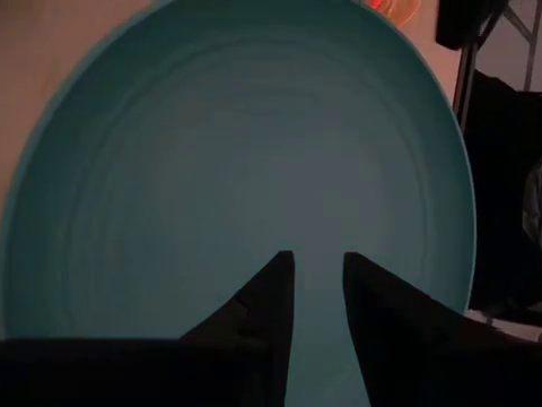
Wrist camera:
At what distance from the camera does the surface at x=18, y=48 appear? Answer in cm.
13.8 centimetres or so.
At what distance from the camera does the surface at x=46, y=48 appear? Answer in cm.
14.2 centimetres or so.
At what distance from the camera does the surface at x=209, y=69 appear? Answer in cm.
16.8 centimetres or so.
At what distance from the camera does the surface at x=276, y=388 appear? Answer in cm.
6.8 centimetres or so.
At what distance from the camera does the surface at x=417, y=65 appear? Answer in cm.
20.1 centimetres or so.
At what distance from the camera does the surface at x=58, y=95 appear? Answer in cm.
11.9 centimetres or so.
